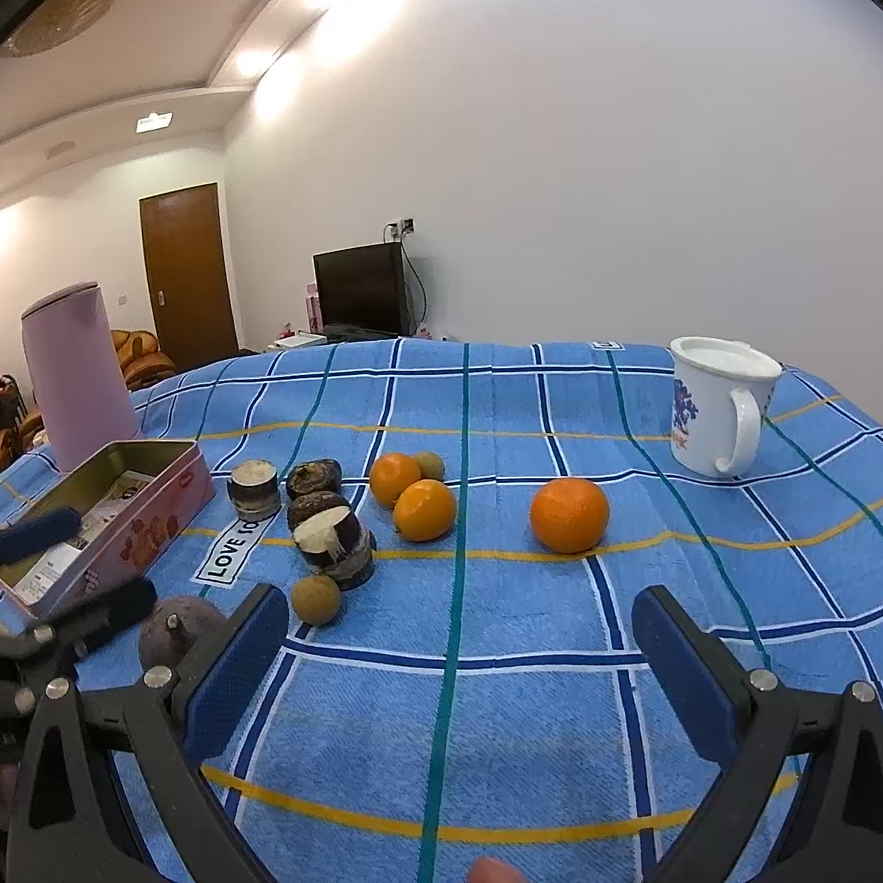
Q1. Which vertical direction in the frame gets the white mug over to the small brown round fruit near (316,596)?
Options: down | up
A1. down

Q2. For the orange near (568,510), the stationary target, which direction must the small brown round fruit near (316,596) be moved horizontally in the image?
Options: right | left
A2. right

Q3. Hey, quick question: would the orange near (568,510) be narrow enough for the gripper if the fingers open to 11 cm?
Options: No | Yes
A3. Yes

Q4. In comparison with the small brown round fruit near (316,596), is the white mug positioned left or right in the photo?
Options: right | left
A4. right

